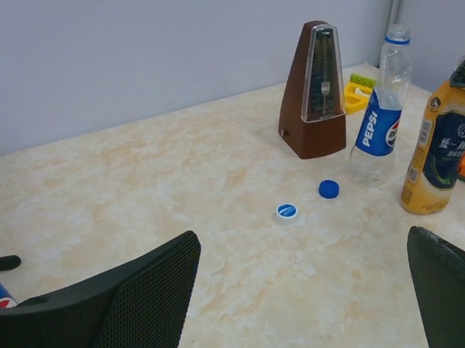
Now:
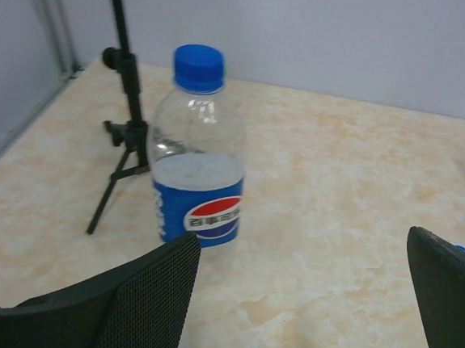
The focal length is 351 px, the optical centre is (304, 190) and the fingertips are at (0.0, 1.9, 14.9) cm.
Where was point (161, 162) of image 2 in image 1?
out of view
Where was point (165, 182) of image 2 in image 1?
out of view
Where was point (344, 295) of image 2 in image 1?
[201, 313]
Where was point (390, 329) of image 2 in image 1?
[256, 314]
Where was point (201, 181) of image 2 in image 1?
out of view
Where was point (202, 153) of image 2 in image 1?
out of view
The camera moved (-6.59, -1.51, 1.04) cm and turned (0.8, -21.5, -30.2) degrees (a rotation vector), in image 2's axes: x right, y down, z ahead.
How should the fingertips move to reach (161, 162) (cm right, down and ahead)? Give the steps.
In image 1: out of view, so can't triangulate
Depth ≈ 24.0 cm
Right of the camera = (x - centre x) · depth / focal length = (161 - 304) · 24.0 / 351 = -9.8 cm
Down from the camera = (y - centre y) · depth / focal length = (162 - 190) · 24.0 / 351 = -1.9 cm
Offset = (right, down, depth) - fingertips = (-9.8, -1.9, 24.0) - (0.0, 1.9, 14.9) = (-9.8, -3.8, 9.1) cm
Between the fingers? no
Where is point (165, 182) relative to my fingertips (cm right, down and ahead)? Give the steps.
In image 1: out of view, so can't triangulate
Depth ≈ 25.0 cm
Right of the camera = (x - centre x) · depth / focal length = (165 - 304) · 25.0 / 351 = -9.9 cm
Down from the camera = (y - centre y) · depth / focal length = (182 - 190) · 25.0 / 351 = -0.6 cm
Offset = (right, down, depth) - fingertips = (-9.9, -0.6, 25.0) - (0.0, 1.9, 14.9) = (-9.9, -2.5, 10.1) cm
Between the fingers? no
